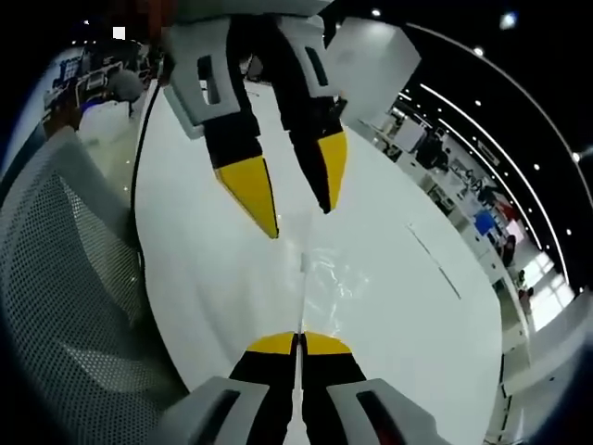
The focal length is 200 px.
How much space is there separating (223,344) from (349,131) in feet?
4.10

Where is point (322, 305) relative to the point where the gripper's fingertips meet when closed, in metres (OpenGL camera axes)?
(0.019, -0.037, -0.102)

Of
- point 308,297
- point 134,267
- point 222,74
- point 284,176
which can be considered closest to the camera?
point 222,74

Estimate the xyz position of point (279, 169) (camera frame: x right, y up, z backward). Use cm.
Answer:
(-4.1, 13.4, -39.8)

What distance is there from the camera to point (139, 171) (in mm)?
237

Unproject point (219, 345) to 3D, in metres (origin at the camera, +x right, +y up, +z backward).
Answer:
(-0.077, -0.110, -0.152)

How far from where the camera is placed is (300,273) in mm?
250

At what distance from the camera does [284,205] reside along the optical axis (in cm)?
32.8

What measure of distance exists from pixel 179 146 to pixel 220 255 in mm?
279

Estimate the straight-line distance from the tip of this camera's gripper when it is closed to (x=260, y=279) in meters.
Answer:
0.11

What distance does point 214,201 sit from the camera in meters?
0.27

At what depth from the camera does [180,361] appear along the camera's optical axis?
12.4cm

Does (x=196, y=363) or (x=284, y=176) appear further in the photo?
(x=284, y=176)

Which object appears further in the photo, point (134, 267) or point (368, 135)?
point (368, 135)

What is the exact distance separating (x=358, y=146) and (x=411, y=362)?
2.947 feet

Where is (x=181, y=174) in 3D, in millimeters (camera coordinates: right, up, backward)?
(-198, 96, -273)

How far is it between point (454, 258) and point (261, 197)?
2.456 feet

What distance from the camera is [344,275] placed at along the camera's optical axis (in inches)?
10.91

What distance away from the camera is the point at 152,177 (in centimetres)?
24.3

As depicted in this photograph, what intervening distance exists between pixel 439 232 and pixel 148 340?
86.3cm

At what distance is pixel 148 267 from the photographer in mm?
165

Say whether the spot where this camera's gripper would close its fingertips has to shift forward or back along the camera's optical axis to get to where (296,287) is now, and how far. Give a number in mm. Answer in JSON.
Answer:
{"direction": "forward", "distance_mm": 105}

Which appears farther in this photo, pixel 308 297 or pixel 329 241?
pixel 329 241

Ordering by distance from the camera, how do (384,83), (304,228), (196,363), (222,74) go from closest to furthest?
1. (222,74)
2. (196,363)
3. (304,228)
4. (384,83)

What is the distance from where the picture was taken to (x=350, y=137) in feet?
3.05

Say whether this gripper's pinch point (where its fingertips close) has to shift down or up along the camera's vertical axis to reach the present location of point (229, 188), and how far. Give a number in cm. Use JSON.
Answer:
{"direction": "up", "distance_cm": 7.6}

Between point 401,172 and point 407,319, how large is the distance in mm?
911
